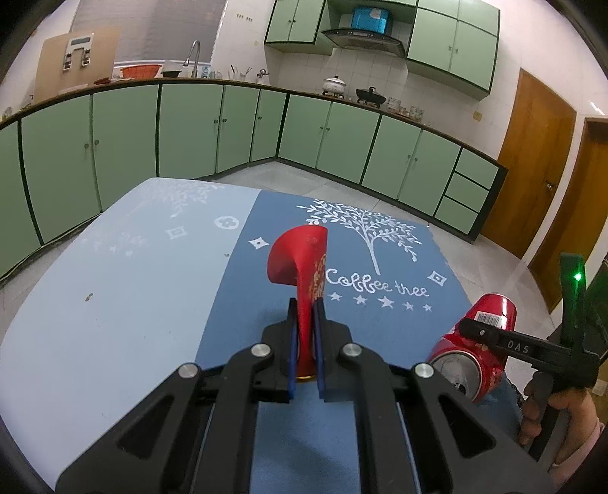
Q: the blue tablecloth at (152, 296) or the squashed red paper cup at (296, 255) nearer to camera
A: The squashed red paper cup
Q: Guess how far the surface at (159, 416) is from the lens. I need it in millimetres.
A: 45mm
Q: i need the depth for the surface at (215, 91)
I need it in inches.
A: 48.7in
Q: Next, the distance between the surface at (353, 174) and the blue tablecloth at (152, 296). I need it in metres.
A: 2.084m
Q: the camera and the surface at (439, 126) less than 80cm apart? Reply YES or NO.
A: NO
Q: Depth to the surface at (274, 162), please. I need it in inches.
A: 90.9in
